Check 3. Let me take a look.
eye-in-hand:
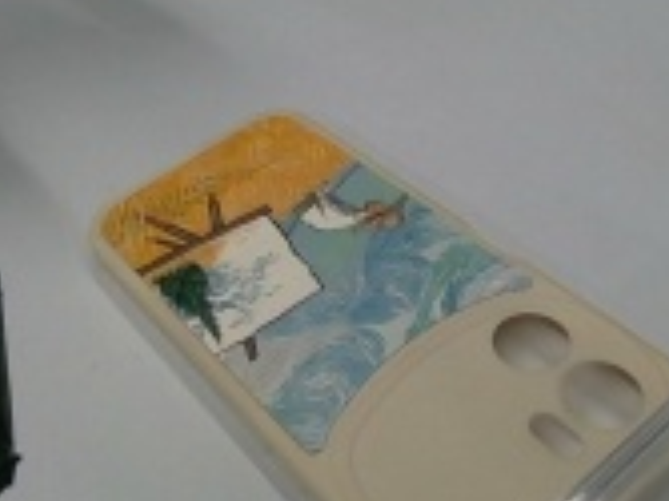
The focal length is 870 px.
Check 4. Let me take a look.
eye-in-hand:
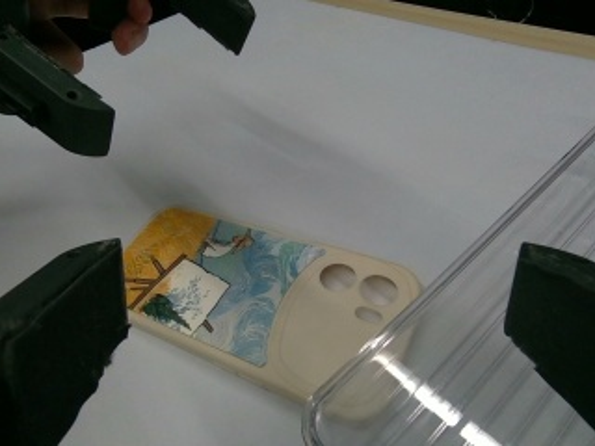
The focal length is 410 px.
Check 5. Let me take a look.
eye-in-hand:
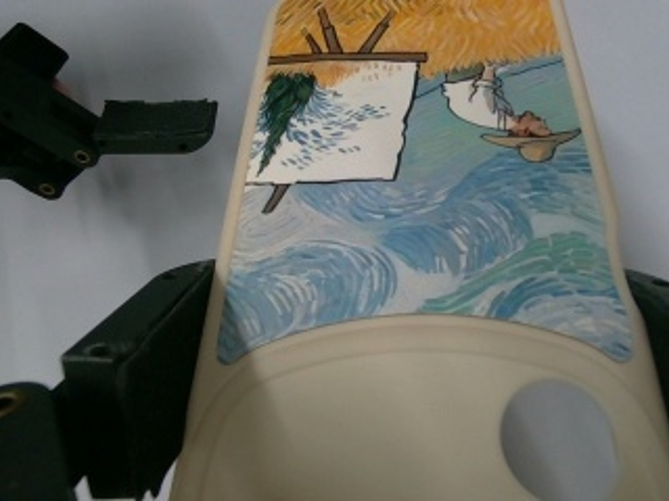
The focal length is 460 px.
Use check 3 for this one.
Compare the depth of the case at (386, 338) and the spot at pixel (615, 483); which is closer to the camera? spot at pixel (615, 483)
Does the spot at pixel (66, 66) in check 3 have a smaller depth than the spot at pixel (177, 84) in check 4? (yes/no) Yes.
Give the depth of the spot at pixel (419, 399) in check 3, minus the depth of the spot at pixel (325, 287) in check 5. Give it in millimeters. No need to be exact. 124
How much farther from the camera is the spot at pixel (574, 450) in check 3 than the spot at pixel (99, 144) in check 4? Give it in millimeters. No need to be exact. 60
